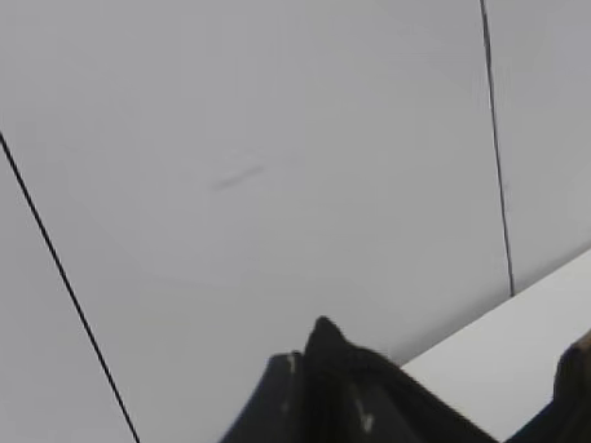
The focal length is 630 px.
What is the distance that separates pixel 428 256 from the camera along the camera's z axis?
63.0 centimetres

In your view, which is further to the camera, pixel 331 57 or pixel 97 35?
pixel 331 57

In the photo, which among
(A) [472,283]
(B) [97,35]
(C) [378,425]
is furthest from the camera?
(A) [472,283]

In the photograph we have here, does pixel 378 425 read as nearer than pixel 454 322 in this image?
Yes

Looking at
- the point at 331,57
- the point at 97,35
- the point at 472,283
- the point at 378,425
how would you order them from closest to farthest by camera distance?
the point at 378,425 → the point at 97,35 → the point at 331,57 → the point at 472,283

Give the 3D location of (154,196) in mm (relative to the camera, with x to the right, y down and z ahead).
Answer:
(-104, -18, 473)

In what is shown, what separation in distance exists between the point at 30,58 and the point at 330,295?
31.4cm

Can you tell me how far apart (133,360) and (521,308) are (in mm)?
404

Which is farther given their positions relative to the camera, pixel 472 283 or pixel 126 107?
pixel 472 283

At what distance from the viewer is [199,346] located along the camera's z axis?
1.736 feet

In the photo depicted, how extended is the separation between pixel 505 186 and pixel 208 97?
33.9 cm

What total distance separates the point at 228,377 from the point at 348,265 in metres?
0.148

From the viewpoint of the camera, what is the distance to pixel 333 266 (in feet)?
1.885

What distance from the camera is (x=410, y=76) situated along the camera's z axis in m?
0.557

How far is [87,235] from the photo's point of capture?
0.458 metres

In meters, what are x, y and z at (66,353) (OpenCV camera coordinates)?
(-0.169, 0.098, 0.474)

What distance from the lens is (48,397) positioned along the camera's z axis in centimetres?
47.7

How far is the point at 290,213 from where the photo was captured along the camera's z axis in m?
0.536

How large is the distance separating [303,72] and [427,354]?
310 mm

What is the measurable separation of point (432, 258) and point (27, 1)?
419mm

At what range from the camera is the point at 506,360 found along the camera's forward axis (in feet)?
1.961

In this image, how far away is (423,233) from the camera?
0.618 m

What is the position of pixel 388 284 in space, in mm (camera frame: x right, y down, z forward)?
(91, 62, 614)
